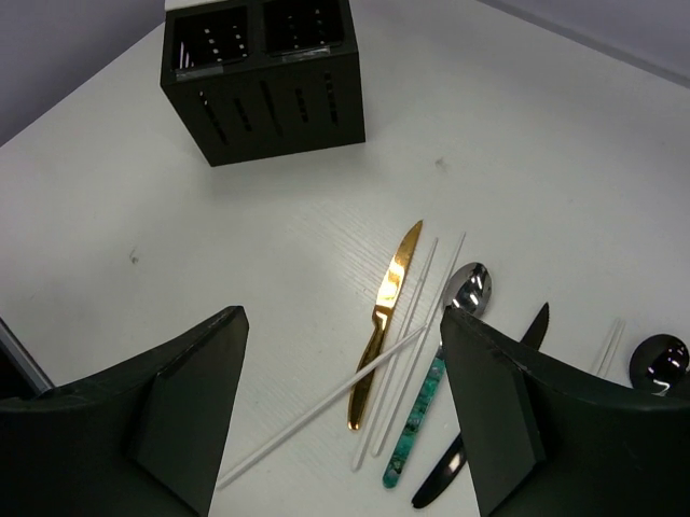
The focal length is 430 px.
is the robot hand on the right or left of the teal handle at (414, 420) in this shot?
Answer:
left
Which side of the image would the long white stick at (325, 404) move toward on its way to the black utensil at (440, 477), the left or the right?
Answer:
right
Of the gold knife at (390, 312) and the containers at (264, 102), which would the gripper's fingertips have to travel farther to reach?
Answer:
the containers
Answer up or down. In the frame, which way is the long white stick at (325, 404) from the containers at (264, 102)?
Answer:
down
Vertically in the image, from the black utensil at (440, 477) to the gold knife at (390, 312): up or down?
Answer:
up
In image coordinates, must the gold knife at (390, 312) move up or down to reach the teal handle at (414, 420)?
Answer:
down
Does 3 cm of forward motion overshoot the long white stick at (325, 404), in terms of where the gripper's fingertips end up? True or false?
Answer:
false
